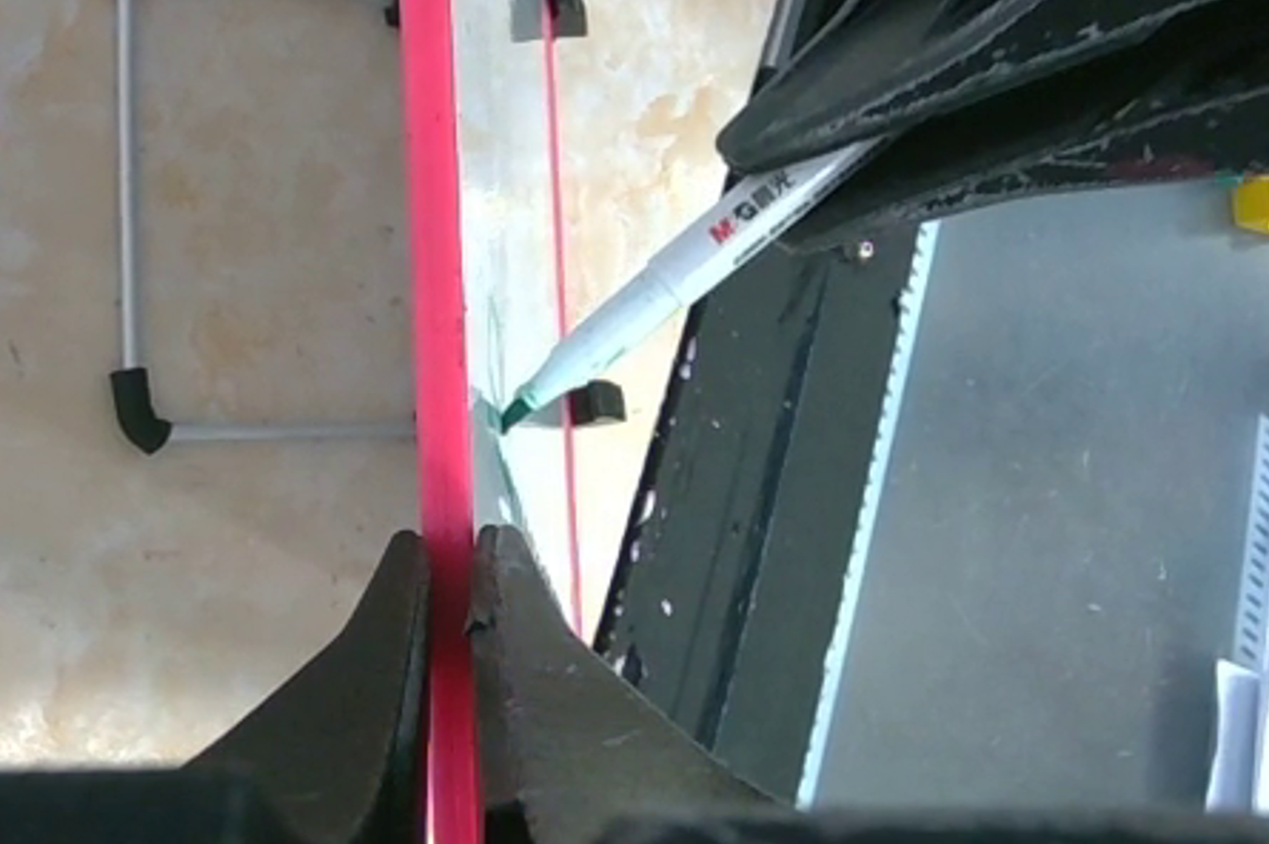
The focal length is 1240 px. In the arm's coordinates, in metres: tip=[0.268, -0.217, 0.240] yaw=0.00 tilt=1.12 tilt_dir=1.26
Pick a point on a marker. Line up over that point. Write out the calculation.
Marker: at (762, 206)
Going straight down, the gripper lands at: (16, 578)
Error right in the picture: about 0.059 m
Error up in the picture: about 0.056 m
Picture right, in the arm's axes = (cos(yaw), sin(yaw)) = (cos(0.00), sin(0.00)) = (1.000, 0.000)
Picture up, in the arm's axes = (-sin(yaw), cos(yaw)) = (0.000, 1.000)
Move = error right * picture right + error up * picture up = 0.059 * (1.000, 0.000) + 0.056 * (0.000, 1.000) = (0.059, 0.056) m
Target = tip + move = (0.268, -0.217) + (0.059, 0.056) = (0.327, -0.161) m
Distance to move = sqrt(0.059^2 + 0.056^2) = 0.081 m
Lined up to begin with (within 0.02 m)? 0.081 >= 0.02, so no
